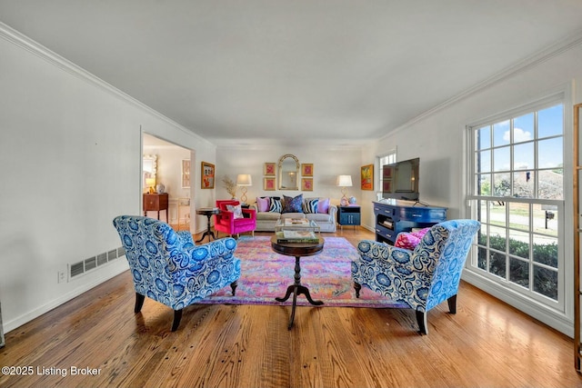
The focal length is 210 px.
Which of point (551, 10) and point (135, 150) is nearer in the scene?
point (551, 10)

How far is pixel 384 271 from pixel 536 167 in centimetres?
182

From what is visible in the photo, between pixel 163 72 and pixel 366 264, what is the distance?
9.47 ft

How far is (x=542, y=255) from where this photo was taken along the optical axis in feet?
6.56

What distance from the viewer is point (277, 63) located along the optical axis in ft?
6.77

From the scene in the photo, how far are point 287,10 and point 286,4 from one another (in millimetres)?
43

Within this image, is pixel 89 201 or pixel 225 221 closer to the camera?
pixel 89 201

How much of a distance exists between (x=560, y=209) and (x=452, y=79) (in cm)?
160

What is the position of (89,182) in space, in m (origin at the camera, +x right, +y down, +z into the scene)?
(-2.32, -0.14, 2.44)

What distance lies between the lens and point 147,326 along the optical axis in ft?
5.90

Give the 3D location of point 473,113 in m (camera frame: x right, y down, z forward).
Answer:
(2.26, -1.00, 2.62)

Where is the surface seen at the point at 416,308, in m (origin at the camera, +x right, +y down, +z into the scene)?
(1.02, 0.93, 1.72)

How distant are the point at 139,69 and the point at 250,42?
131cm

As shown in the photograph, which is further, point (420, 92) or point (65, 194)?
point (420, 92)

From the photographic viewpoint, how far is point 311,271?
9.65 feet

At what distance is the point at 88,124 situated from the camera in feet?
7.97

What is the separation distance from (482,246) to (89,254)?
15.4ft

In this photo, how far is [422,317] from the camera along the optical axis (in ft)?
5.69

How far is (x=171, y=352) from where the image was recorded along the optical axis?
1520 millimetres

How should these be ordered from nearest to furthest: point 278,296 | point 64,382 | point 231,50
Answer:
point 64,382 < point 231,50 < point 278,296

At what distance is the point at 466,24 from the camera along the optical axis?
155 centimetres

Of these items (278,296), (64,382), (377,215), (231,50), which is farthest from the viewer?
(377,215)

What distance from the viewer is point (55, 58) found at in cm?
200
